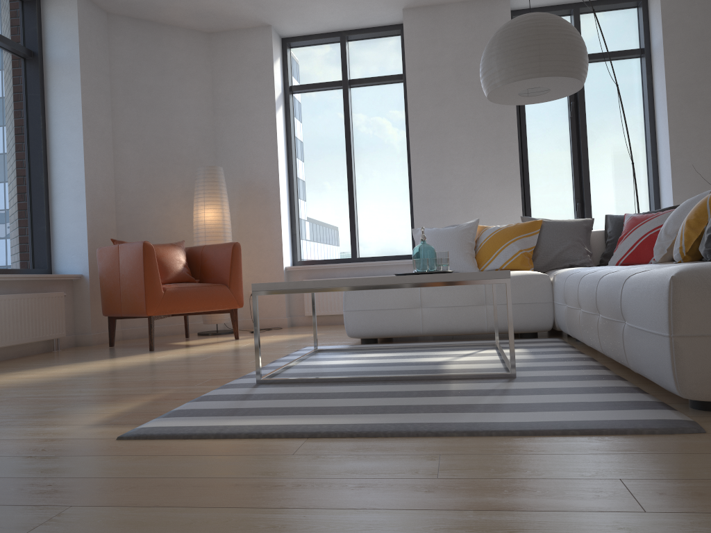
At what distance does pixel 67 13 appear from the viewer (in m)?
5.21

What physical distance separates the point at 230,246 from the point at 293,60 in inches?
102

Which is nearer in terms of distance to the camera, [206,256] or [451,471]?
[451,471]

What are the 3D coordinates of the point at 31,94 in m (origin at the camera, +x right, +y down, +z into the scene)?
(-2.73, -1.45, 5.19)

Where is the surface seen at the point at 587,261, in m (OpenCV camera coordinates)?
(1.66, -0.03, 4.41)

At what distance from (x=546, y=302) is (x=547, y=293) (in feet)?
0.20

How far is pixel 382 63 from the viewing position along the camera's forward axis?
251 inches

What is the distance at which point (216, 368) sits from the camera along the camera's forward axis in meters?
3.33

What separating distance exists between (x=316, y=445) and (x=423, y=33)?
5046 millimetres

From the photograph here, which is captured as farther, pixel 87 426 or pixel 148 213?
pixel 148 213

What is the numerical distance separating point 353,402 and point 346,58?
4.92m

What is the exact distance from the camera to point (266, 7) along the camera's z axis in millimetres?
5702

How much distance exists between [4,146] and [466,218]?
3968 mm

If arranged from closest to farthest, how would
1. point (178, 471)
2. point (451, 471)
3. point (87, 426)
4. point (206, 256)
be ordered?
point (451, 471)
point (178, 471)
point (87, 426)
point (206, 256)

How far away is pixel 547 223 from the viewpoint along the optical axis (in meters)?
4.62

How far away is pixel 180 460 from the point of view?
1580 millimetres

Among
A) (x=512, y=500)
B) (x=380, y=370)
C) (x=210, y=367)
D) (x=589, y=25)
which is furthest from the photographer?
(x=589, y=25)

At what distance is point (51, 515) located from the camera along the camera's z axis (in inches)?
48.6

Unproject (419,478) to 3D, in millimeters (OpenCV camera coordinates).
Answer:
(140, 463, 1343)

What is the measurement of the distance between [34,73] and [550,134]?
474 centimetres

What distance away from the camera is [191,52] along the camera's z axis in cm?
609

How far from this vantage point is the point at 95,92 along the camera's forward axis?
17.7 ft

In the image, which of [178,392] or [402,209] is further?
[402,209]
